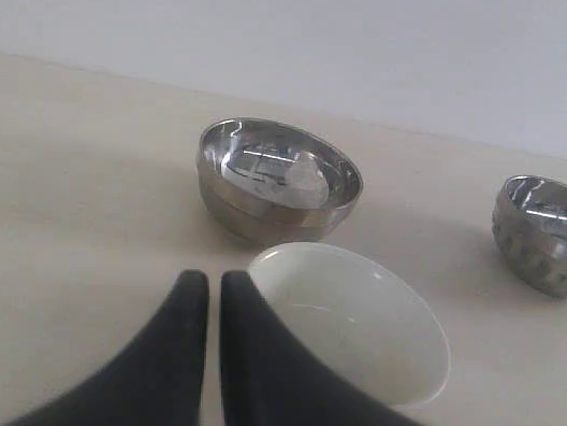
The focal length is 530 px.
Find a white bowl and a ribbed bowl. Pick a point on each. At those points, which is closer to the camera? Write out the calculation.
White bowl: pixel (353, 321), depth ≈ 37.7 cm
Ribbed bowl: pixel (533, 232), depth ≈ 44.3 cm
Depths: 37.7 < 44.3
Closer: white bowl
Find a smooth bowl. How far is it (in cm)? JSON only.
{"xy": [278, 179], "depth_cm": 45.7}
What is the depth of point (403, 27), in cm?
66.1
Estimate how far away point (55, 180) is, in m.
0.45
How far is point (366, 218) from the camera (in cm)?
50.5
